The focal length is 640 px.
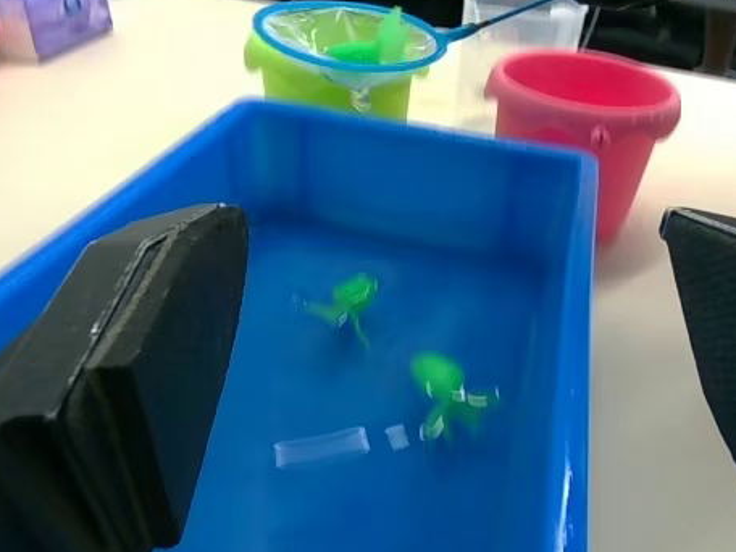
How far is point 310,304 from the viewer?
0.965 ft

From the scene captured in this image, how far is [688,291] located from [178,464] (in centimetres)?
7.2

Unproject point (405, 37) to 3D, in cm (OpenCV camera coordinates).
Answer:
(2.1, -13.6, 35.6)

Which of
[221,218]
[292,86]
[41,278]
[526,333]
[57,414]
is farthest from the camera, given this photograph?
[292,86]

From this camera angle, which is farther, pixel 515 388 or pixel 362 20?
pixel 362 20

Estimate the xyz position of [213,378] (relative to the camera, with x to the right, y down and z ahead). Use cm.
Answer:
(-2.0, 1.3, 8.2)

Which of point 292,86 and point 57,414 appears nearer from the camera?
point 57,414

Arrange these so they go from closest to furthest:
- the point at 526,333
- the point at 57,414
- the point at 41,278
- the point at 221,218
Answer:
the point at 57,414 < the point at 221,218 < the point at 41,278 < the point at 526,333

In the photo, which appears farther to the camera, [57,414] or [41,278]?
[41,278]

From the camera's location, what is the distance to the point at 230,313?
9.1cm

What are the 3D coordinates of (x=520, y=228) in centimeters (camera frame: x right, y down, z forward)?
(7.6, -2.4, 31.1)

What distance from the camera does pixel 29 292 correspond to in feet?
0.69

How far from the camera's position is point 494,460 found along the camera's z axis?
21.9 cm

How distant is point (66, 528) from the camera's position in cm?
6.1

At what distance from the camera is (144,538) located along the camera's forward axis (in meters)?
0.07

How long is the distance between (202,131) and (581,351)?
0.692ft

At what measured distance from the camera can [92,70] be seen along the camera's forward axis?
1.937 ft

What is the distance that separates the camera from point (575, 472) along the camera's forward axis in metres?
0.13

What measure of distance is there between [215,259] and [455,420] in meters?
0.17

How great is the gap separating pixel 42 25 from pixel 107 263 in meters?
0.63

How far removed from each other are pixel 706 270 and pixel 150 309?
0.230ft

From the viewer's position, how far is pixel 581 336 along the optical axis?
0.18m

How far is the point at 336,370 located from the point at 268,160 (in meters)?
0.13
